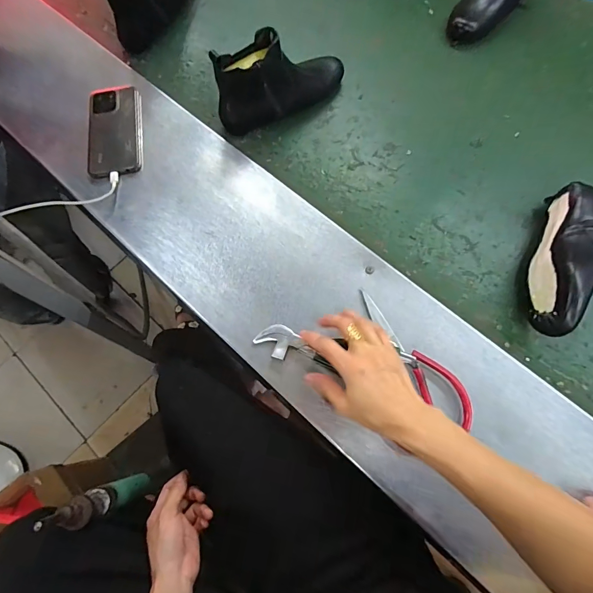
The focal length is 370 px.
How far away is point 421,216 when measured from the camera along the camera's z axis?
0.58 m

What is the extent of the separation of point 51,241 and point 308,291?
2.313 feet

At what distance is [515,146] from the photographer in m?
0.64

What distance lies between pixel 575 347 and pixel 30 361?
1.50 metres

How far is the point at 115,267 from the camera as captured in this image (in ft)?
4.36

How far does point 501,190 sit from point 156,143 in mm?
560

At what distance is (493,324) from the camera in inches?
20.88

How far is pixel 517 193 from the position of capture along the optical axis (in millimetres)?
612

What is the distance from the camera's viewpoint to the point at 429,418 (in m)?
0.37

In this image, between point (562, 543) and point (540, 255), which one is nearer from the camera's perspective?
point (562, 543)

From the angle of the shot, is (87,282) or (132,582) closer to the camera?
(132,582)

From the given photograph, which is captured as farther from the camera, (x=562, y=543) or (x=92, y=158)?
(x=92, y=158)

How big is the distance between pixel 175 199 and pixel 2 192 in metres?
0.34

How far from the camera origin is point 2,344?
126.2cm

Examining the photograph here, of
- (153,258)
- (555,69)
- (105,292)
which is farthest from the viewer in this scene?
(105,292)

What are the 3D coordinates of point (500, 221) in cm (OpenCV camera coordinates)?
(31.6, -11.9, 59.4)

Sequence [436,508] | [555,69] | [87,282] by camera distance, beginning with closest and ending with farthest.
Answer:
[436,508], [555,69], [87,282]

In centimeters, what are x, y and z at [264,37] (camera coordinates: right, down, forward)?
(-4.7, -38.2, 53.0)

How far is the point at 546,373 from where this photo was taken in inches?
20.15

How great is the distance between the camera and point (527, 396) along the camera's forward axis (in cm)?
47.3

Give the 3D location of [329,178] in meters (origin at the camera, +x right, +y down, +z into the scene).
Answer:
(0.053, -0.194, 0.604)

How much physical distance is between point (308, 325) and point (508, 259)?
32.1 cm

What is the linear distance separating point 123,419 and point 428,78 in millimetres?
1226
